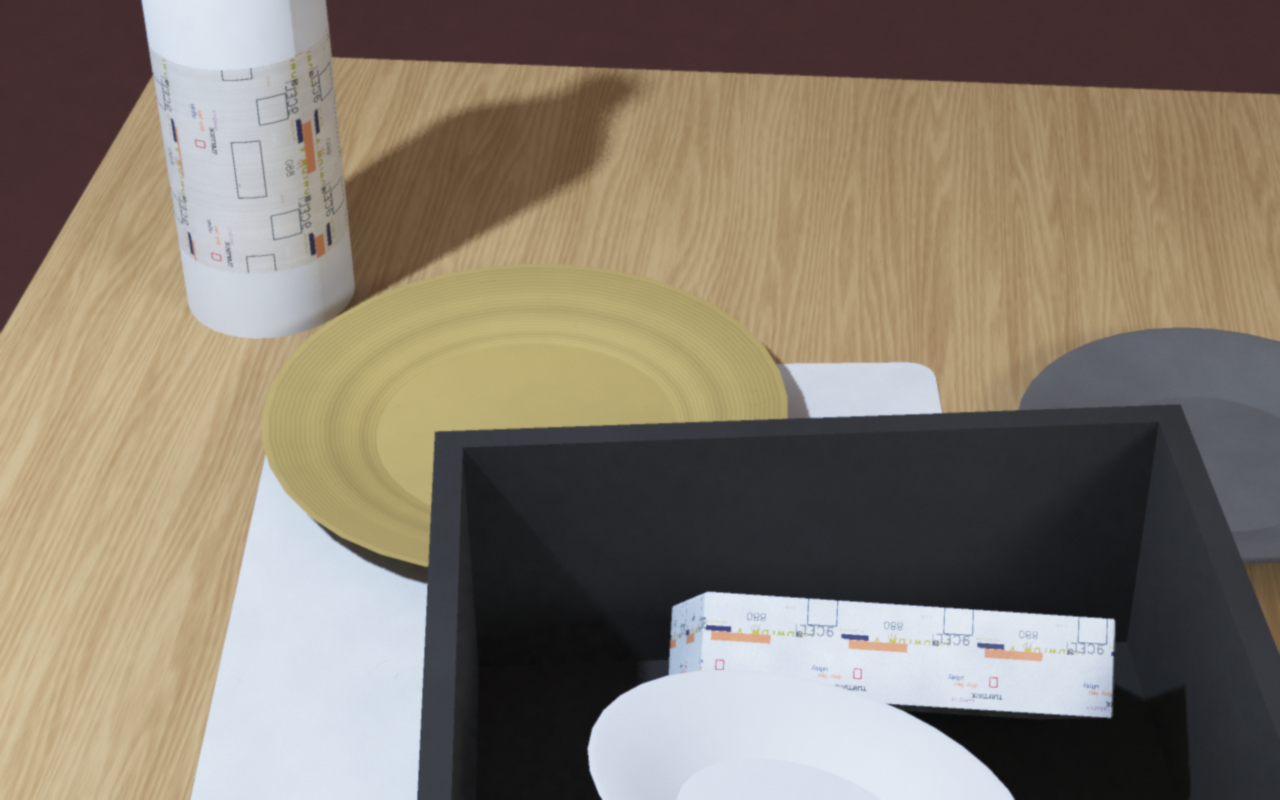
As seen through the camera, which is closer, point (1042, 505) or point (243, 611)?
point (1042, 505)

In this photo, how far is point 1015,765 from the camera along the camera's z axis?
3.062 feet

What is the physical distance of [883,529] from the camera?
0.950 m

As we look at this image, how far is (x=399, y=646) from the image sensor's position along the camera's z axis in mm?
1001

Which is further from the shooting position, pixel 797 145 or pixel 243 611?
pixel 797 145

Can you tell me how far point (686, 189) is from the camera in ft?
4.304

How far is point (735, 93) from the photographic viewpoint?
4.603 feet

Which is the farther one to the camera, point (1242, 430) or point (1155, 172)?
point (1155, 172)

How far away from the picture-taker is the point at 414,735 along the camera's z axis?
0.956 metres

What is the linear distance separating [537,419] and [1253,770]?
43.0 centimetres

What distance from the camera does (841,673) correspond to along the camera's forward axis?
855 mm

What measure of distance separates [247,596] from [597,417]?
199 mm

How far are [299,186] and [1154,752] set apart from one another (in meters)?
0.501

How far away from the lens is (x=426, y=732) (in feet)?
2.579

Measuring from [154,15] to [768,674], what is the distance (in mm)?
473

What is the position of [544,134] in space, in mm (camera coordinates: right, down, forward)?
(-56, -156, 1365)

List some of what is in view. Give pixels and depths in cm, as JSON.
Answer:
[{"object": "plate", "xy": [493, 374], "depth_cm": 115.8}]

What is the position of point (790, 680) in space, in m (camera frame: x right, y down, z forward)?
(0.055, 0.103, 0.849)
